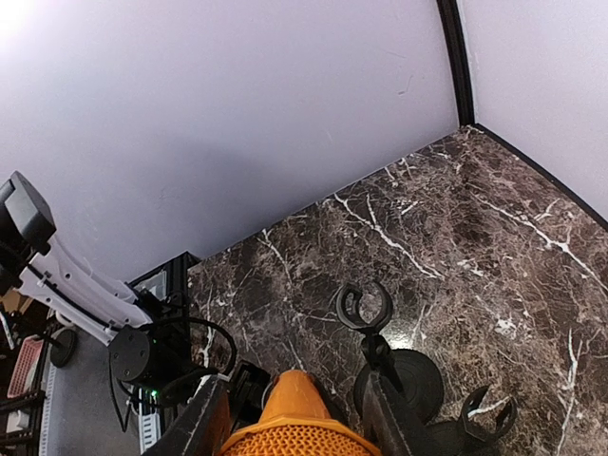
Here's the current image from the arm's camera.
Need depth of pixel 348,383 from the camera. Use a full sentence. The depth of pixel 348,383 is 39.3 centimetres.
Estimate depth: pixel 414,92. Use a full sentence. From where the picture was taken, pixel 414,92 is about 61.2 centimetres away.
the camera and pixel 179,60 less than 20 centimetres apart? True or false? false
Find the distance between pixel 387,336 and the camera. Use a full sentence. Pixel 387,336 has a depth from the camera of 41.5 centimetres.
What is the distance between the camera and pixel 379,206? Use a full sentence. From the viewpoint of this photo, pixel 379,206 is 57.9 centimetres away.
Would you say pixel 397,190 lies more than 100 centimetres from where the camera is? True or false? false
